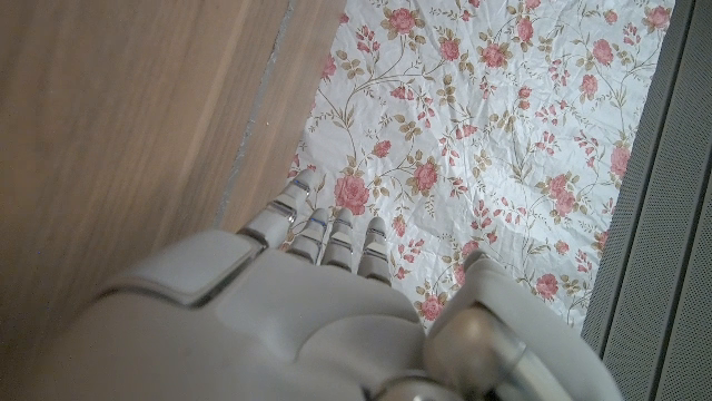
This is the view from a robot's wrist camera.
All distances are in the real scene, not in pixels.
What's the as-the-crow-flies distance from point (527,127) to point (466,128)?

15.9cm.

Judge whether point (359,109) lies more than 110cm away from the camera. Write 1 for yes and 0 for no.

0

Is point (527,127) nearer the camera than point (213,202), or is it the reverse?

Point (213,202).

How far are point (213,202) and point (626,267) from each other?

170.2cm.

